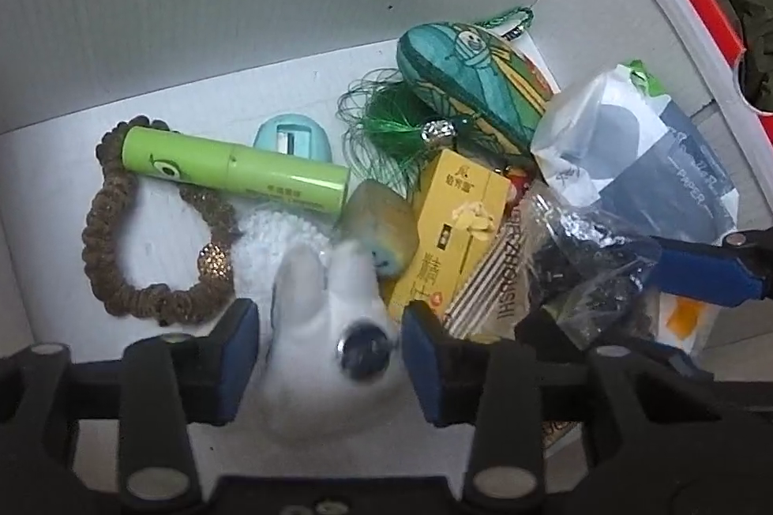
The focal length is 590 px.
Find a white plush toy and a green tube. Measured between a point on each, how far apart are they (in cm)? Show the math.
White plush toy: at (331, 377), depth ~ 14.5 cm
Green tube: at (226, 167), depth ~ 19.6 cm
Difference across the image ~ 6.5 cm
Depth difference = 19.6 - 14.5 = 5.1 cm
Distance = sqrt(difference across the image**2 + depth difference**2) = sqrt(6.5**2 + 5.1**2) = 8.3 cm
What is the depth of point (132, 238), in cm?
20.6
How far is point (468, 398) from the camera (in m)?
0.100
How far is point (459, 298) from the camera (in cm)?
19.3
